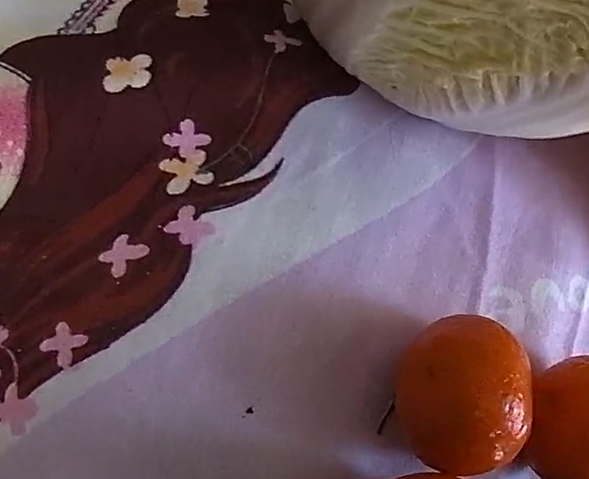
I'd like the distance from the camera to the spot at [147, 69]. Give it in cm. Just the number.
14.5
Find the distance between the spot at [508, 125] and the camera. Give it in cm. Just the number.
13.6
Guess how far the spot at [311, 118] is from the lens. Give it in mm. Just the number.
154
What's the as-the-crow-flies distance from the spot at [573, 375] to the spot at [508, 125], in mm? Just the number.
67
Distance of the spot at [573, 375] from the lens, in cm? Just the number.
12.6
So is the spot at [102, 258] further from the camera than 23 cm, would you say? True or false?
false
